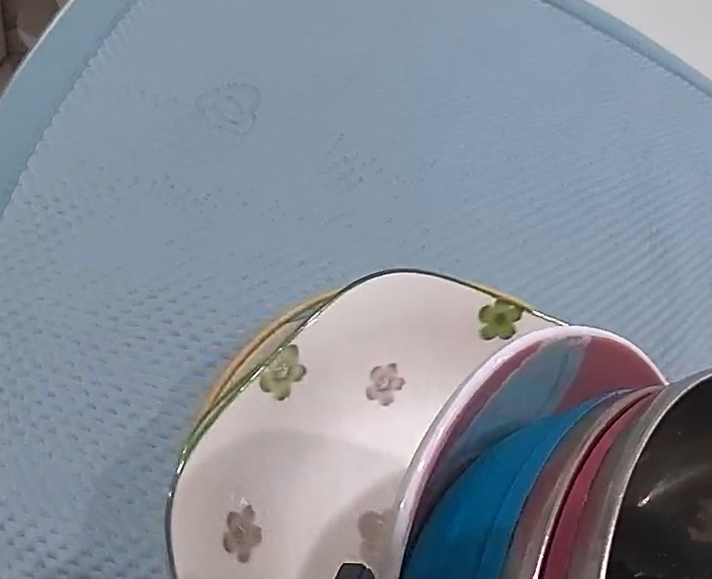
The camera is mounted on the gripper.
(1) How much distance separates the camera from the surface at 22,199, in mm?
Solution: Estimated at 205 mm.
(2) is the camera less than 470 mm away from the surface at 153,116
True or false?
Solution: true
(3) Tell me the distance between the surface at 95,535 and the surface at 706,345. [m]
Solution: Estimated: 0.304 m.
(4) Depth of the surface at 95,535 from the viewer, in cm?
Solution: Around 16.2 cm.
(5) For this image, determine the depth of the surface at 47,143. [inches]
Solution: Its depth is about 8.6 in.
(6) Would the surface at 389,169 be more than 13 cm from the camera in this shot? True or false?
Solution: true
